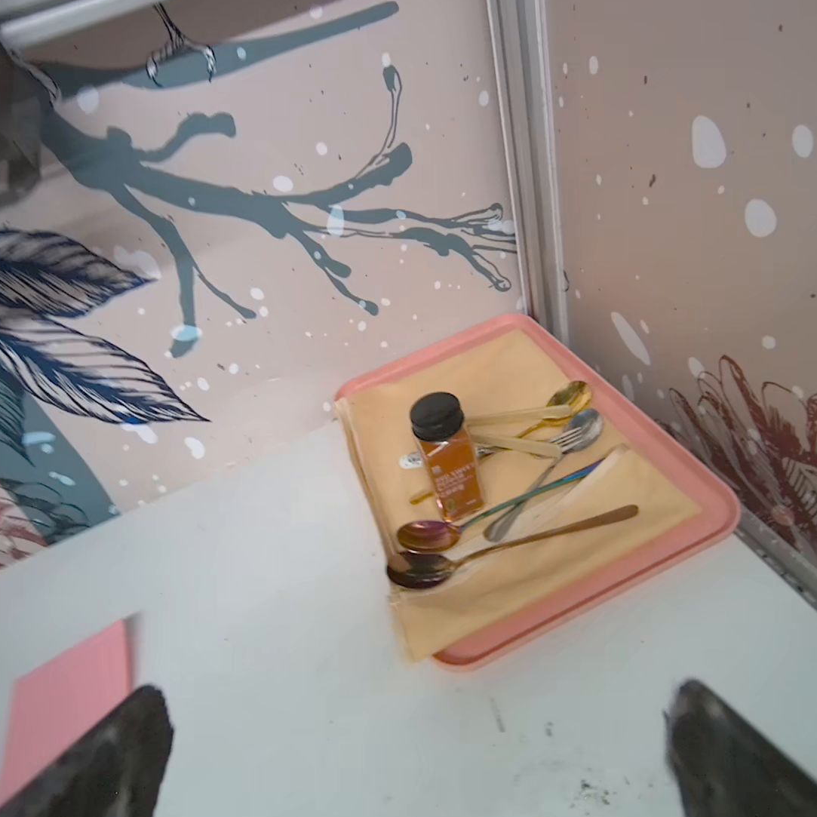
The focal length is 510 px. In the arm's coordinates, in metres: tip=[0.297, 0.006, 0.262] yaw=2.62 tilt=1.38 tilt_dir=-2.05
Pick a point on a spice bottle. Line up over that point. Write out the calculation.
Spice bottle: at (448, 453)
Where the gripper would land: below the picture
Offset right in the picture ≈ -0.008 m
Offset up in the picture ≈ 0.263 m
Picture right, in the arm's axes = (cos(yaw), sin(yaw)) = (cos(2.62), sin(2.62)) = (-0.867, 0.498)
Picture up, in the arm's axes = (-sin(yaw), cos(yaw)) = (-0.498, -0.867)
Move = offset right × picture right + offset up × picture up = -0.008 × (-0.867, 0.498) + 0.263 × (-0.498, -0.867) = (-0.124, -0.232) m
Goal = tip + move = (0.297, 0.006) + (-0.124, -0.232) = (0.173, -0.226) m
Length of the move = √((-0.124)² + (-0.232)²) = 0.263 m
Lined up before moving (within 0.02 m)? 0.263 ≥ 0.02, so no
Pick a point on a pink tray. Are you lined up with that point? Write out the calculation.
Pink tray: at (710, 526)
Where the gripper would land: below the picture
Offset right in the picture ≈ 0.181 m
Offset up in the picture ≈ 0.216 m
Picture right, in the arm's axes = (cos(yaw), sin(yaw)) = (cos(2.62), sin(2.62)) = (-0.867, 0.498)
Picture up, in the arm's axes = (-sin(yaw), cos(yaw)) = (-0.498, -0.867)
Move = offset right × picture right + offset up × picture up = 0.181 × (-0.867, 0.498) + 0.216 × (-0.498, -0.867) = (-0.264, -0.097) m
Goal = tip + move = (0.297, 0.006) + (-0.264, -0.097) = (0.033, -0.091) m
Length of the move = √((-0.264)² + (-0.097)²) = 0.281 m
Lined up (within 0.02 m)? 0.281 ≥ 0.02, so no
